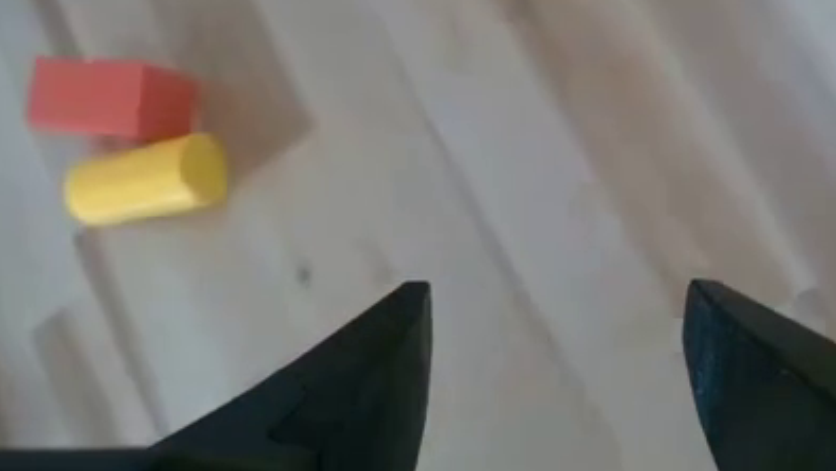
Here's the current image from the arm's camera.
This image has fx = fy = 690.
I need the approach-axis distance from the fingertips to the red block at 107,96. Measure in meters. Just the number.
0.179

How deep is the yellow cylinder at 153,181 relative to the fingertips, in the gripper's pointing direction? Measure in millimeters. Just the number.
163

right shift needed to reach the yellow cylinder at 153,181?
no

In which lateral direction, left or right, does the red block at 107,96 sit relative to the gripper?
left

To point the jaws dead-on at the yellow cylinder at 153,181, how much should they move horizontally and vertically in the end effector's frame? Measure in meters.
left: 0.149, down: 0.035

